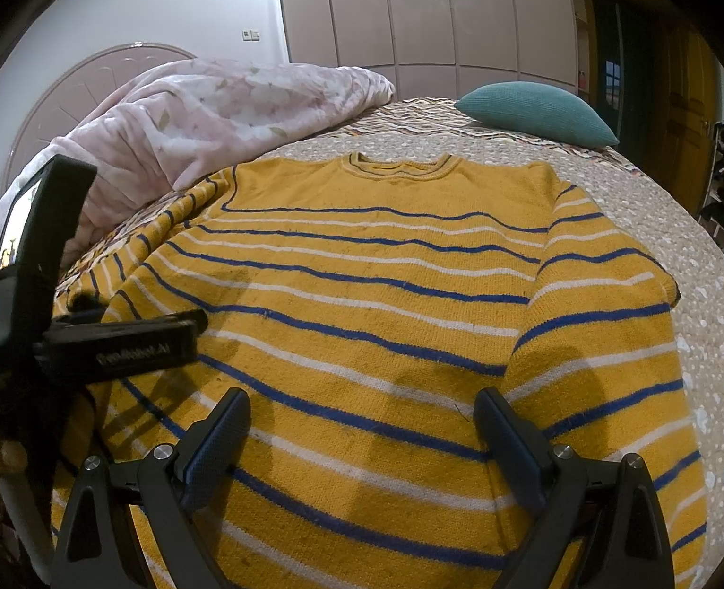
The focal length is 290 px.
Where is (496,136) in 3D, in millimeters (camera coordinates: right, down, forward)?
(286, -339, 507)

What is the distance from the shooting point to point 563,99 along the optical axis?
462 mm

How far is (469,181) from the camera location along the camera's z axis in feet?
0.88

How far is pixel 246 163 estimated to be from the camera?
35.8cm

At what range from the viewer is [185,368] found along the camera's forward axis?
13.6 cm

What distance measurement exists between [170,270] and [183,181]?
0.38 m

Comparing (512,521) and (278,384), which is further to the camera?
(278,384)

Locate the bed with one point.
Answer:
(660, 228)

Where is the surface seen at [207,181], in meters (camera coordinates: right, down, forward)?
(-0.215, -0.160, 0.345)

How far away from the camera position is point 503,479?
0.255 feet

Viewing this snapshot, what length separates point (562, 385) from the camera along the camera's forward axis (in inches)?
3.22

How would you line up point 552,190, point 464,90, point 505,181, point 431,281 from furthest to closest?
point 464,90, point 505,181, point 552,190, point 431,281

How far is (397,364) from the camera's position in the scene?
12.6 cm

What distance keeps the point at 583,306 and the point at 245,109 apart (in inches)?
26.39

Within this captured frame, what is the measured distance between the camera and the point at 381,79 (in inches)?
41.21

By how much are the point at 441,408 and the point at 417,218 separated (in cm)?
15.4

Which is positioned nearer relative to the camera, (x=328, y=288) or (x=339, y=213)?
(x=328, y=288)

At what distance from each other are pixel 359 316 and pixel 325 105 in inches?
28.86
